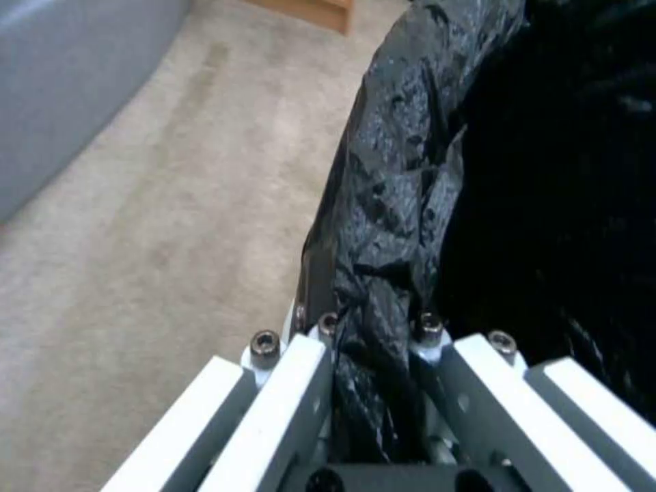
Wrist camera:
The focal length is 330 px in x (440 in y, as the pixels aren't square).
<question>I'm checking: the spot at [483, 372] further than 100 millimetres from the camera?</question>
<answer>No.</answer>
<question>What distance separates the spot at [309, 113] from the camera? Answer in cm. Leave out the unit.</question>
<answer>73.3</answer>
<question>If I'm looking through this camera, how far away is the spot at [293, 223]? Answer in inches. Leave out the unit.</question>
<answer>22.4</answer>
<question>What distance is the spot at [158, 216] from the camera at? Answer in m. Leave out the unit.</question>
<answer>0.517</answer>
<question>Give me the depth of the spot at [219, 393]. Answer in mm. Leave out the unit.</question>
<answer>77</answer>
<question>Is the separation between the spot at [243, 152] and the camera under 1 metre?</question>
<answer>Yes.</answer>
